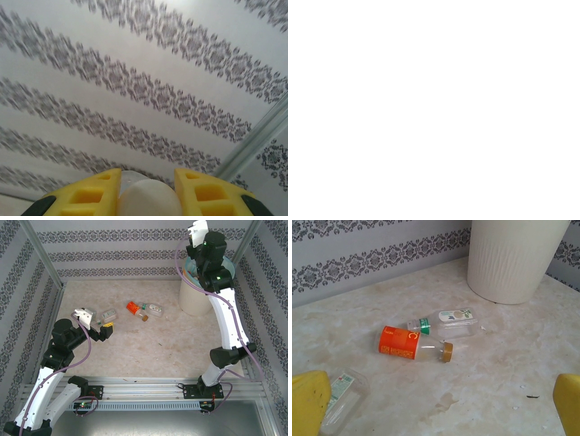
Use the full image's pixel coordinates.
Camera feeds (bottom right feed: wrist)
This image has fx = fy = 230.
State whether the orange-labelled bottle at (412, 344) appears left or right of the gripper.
Left, that's it.
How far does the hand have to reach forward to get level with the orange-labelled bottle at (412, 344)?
29 centimeters more.
